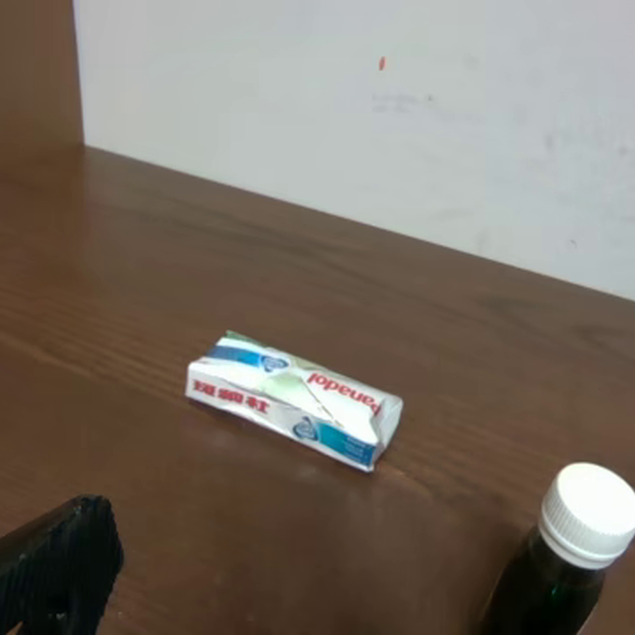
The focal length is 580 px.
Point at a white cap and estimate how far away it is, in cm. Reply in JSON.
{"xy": [590, 508], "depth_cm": 18.3}
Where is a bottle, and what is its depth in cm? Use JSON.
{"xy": [551, 582], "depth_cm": 19.0}
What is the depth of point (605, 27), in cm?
48.3
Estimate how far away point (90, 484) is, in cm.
29.0
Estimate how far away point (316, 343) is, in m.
0.431
